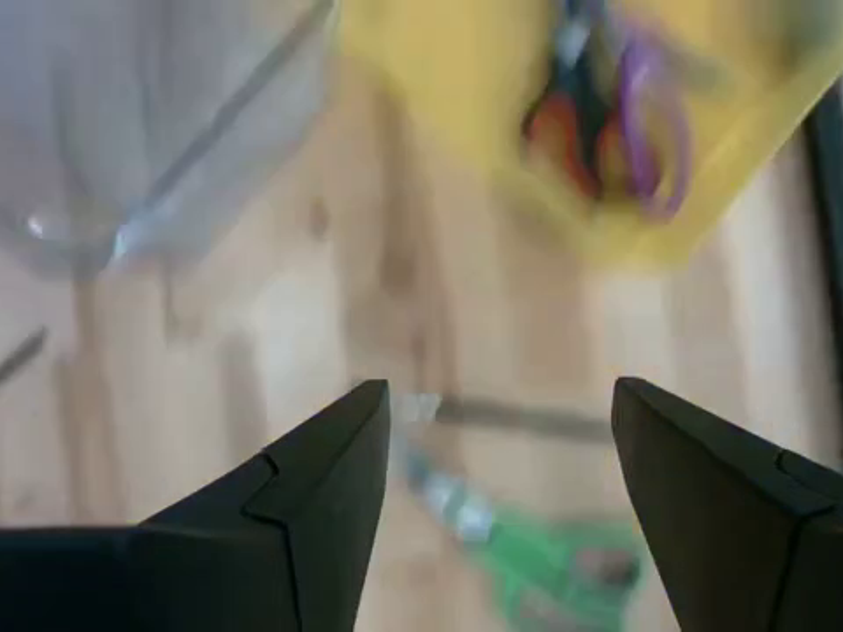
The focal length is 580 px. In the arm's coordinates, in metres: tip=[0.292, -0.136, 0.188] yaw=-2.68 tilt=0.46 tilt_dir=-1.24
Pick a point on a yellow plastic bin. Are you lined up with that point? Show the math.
Yellow plastic bin: pixel (457, 51)
Going straight down, the gripper lands at: (457, 383)
Offset right in the picture ≈ -0.002 m
Offset up in the picture ≈ 0.181 m
Picture right, in the arm's axes = (cos(yaw), sin(yaw)) = (cos(-2.68), sin(-2.68)) = (-0.895, -0.445)
Picture up, in the arm's axes = (-sin(yaw), cos(yaw)) = (0.445, -0.895)
Move = offset right · picture right + offset up · picture up = -0.002 · (-0.895, -0.445) + 0.181 · (0.445, -0.895) = (0.082, -0.161) m
New position = tip + move = (0.292, -0.136) + (0.082, -0.161) = (0.374, -0.297) m
Distance to move = √(0.082² + (-0.161)²) = 0.181 m
Lined up (within 0.02 m)? 0.181 ≥ 0.02, so no
